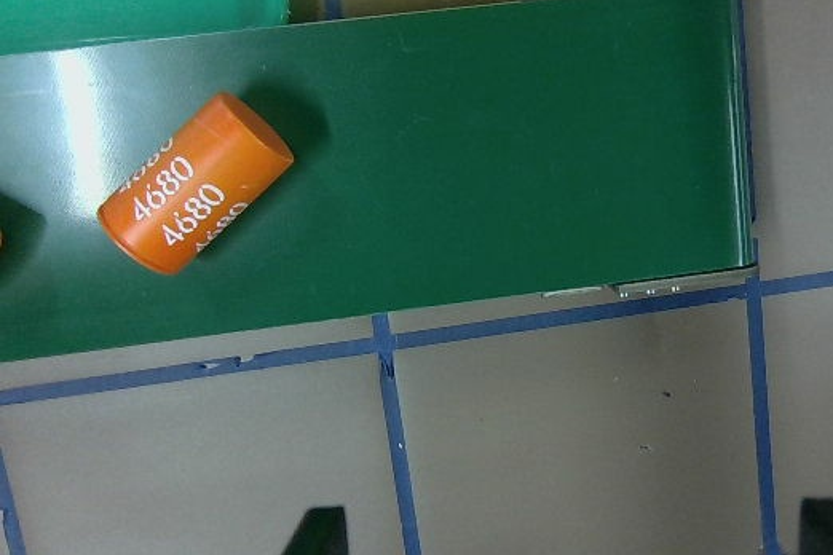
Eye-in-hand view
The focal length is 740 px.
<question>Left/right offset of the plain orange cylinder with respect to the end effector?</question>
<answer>left by 0.145 metres</answer>
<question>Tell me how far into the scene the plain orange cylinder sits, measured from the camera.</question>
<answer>about 0.342 metres</answer>
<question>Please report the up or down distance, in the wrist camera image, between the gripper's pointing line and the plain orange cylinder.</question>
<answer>up by 0.081 metres</answer>
